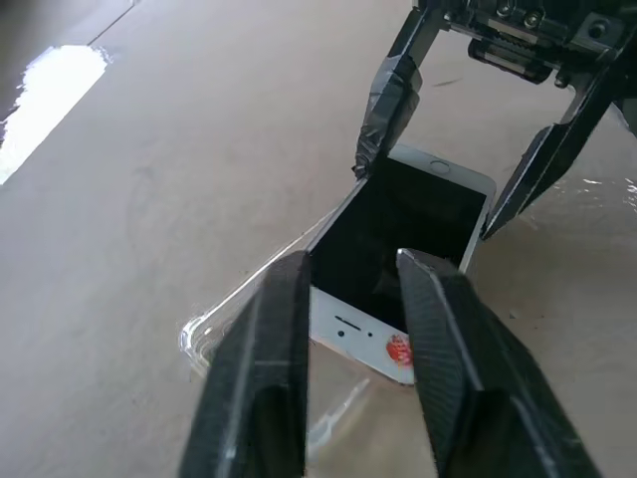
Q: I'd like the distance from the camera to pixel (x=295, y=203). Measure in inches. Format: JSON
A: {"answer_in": 8.1}
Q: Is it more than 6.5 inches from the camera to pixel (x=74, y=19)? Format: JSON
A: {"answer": true}
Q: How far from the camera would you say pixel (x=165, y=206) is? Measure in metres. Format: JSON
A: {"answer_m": 0.206}
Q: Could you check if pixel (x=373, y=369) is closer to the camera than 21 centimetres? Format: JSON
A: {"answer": true}
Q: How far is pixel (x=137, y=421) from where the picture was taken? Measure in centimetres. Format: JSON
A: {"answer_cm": 13.3}
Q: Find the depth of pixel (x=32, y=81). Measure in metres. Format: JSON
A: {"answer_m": 0.297}
